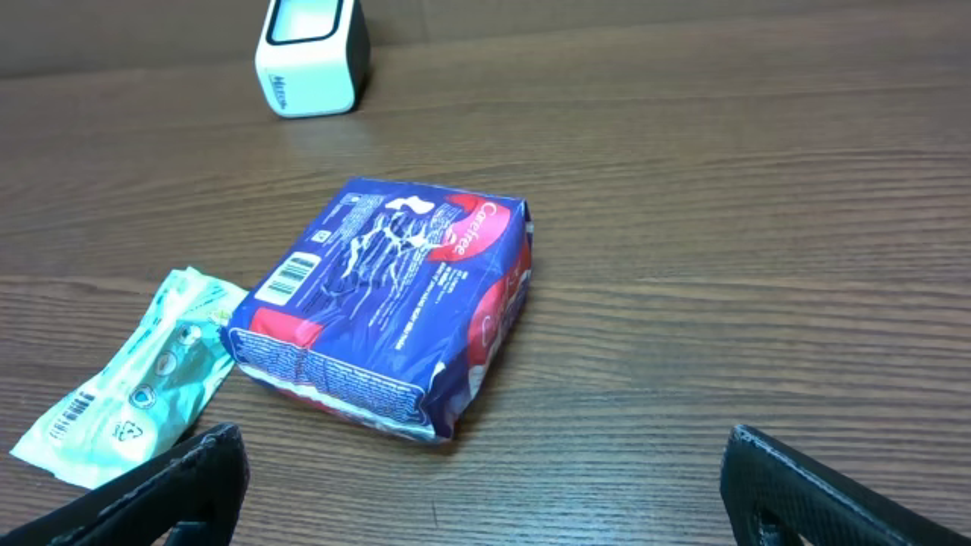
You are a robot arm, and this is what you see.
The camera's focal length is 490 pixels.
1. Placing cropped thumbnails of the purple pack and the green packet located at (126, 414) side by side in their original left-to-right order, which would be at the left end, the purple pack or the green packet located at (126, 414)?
The green packet.
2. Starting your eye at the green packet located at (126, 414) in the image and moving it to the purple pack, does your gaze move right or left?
Right.
